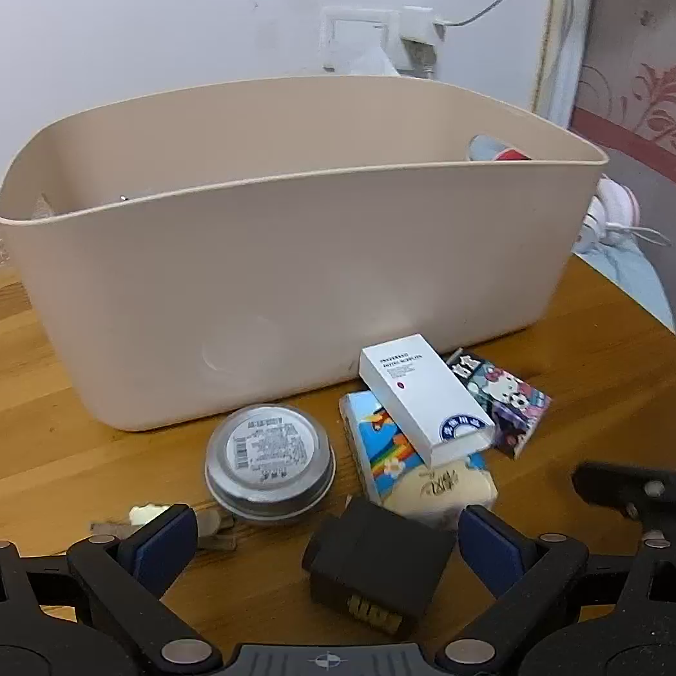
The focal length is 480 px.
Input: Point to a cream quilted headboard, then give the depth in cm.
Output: I don't see any cream quilted headboard in this image.
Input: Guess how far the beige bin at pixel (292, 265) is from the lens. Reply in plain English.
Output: About 16.6 cm.
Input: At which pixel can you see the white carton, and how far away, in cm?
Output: (423, 400), 18.5 cm
